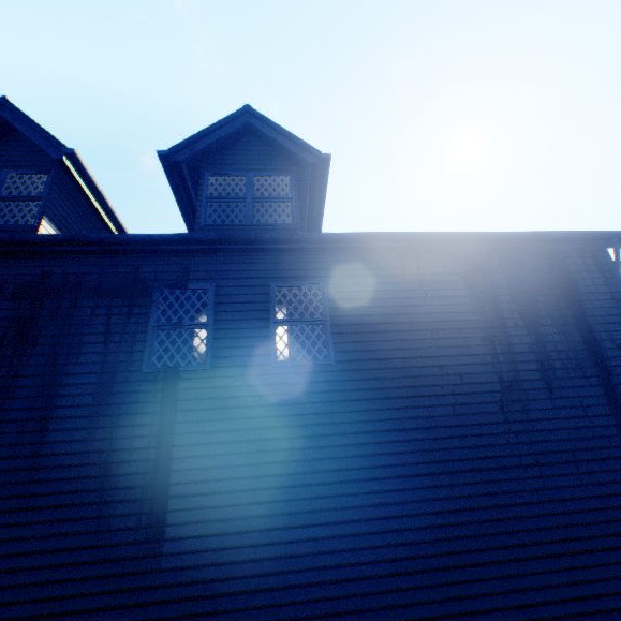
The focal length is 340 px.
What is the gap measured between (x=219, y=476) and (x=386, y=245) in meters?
4.94

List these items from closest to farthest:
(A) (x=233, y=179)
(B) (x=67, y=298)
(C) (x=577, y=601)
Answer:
(C) (x=577, y=601) < (B) (x=67, y=298) < (A) (x=233, y=179)

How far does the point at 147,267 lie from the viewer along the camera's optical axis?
20.8 feet

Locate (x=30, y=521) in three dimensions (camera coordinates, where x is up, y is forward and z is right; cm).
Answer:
(-276, 450, -364)

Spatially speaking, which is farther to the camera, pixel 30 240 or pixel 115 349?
pixel 30 240

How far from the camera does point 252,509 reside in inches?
184

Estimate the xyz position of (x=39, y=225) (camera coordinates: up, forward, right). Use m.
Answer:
(1.62, 6.86, -5.22)

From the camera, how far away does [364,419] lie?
5315 mm

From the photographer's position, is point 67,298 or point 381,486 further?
point 67,298

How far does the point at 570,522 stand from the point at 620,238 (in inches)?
222

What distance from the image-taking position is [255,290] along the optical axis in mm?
6257

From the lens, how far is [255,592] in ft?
14.0

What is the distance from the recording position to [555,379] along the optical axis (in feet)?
19.0

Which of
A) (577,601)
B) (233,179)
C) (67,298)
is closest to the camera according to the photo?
(577,601)

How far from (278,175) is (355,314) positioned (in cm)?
387

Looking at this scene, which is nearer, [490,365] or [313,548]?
[313,548]

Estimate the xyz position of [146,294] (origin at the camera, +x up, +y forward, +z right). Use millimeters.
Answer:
(271, 6090, -2848)

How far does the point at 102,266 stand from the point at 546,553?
8.36 m

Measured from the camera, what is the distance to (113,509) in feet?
15.1

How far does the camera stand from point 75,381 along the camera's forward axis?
17.6ft

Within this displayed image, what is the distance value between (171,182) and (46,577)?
6937 mm

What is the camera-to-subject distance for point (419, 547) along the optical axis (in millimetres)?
4573

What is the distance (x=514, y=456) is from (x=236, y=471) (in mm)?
4249
